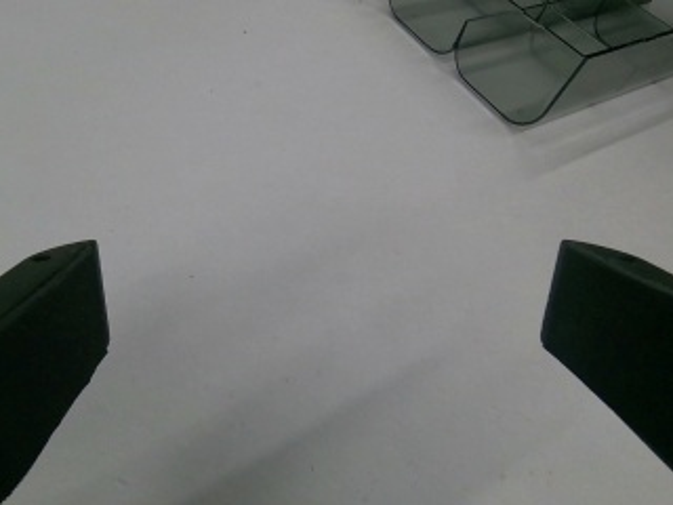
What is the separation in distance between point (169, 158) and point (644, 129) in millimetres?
243

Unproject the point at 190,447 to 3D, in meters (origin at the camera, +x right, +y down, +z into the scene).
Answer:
(-0.038, 0.051, 0.116)

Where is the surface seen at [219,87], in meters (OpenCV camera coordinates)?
(-0.052, -0.074, 0.199)

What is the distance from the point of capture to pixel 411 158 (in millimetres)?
200

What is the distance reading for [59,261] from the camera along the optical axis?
0.235 feet

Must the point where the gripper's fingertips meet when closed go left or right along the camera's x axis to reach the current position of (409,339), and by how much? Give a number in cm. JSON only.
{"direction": "right", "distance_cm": 2.3}

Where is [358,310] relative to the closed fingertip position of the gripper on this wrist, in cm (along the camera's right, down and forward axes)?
(0.7, 1.3, 3.9)

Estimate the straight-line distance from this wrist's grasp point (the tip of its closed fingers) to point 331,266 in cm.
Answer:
4.6

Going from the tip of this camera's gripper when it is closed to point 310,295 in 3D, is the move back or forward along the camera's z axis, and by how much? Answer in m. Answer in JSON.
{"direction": "forward", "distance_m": 0.037}

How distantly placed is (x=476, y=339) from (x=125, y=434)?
0.111 meters

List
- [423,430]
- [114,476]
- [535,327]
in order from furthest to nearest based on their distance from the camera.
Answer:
[535,327] → [423,430] → [114,476]

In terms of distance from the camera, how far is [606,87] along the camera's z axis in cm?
23.5

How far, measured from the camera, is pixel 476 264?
175 millimetres

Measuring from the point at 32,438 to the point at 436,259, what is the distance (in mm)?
138

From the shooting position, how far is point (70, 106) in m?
0.173

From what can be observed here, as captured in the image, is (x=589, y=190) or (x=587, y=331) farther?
(x=589, y=190)

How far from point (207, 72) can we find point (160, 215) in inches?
3.33

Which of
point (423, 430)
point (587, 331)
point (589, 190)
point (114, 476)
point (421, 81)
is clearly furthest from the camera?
point (421, 81)

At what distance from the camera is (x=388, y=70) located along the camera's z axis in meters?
0.235

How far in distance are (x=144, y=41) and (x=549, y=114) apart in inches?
7.97

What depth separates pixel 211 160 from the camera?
0.569 feet

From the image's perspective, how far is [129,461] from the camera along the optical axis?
0.363 feet

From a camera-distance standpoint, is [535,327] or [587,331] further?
[535,327]

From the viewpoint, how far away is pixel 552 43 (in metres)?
0.197

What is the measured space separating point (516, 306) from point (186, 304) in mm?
114

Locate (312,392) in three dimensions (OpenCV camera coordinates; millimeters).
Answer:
(-7, 41, 133)
